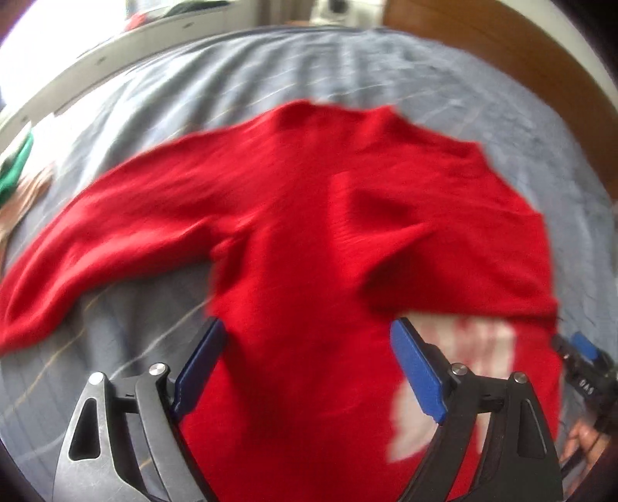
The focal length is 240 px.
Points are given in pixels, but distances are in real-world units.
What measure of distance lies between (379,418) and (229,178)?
18.1cm

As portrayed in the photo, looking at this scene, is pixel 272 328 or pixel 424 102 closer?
pixel 272 328

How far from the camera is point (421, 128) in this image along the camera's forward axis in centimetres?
24.8

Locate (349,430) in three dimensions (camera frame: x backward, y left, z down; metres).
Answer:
(-0.101, -0.023, 0.095)

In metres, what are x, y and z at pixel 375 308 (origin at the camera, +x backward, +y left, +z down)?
(-0.131, -0.040, 0.031)

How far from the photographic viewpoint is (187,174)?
0.152 m

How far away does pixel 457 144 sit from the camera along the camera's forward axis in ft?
0.800

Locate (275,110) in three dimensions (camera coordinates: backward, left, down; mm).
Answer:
(-197, 30, -140)

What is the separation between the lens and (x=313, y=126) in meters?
0.198

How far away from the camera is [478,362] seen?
0.129 metres

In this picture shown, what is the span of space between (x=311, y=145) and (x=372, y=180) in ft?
0.189

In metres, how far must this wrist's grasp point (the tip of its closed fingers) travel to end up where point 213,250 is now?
0.067

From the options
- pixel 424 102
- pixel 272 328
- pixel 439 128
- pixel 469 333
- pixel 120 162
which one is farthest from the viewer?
pixel 424 102

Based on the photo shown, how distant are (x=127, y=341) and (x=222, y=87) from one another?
0.988 feet

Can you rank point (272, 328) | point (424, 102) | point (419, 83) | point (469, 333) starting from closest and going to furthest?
point (272, 328) < point (469, 333) < point (424, 102) < point (419, 83)

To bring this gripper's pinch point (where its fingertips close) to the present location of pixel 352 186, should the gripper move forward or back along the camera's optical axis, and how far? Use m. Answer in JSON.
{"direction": "forward", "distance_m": 0.035}

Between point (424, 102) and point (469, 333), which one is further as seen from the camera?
point (424, 102)

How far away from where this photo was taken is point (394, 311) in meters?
0.134

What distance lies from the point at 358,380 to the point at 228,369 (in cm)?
6.9

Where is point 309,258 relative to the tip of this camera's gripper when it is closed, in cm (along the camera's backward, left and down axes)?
(-0.4, -0.2, -3.2)

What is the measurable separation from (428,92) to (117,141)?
546mm

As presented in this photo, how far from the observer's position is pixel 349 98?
266 millimetres

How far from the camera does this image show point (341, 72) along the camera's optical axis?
0.315 m

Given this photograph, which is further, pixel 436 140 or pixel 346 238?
pixel 436 140

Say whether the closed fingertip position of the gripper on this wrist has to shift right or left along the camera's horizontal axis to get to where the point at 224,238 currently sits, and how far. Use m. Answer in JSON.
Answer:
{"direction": "left", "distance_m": 0.048}

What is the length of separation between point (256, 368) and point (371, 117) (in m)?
0.269

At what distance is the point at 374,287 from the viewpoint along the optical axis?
0.133 metres
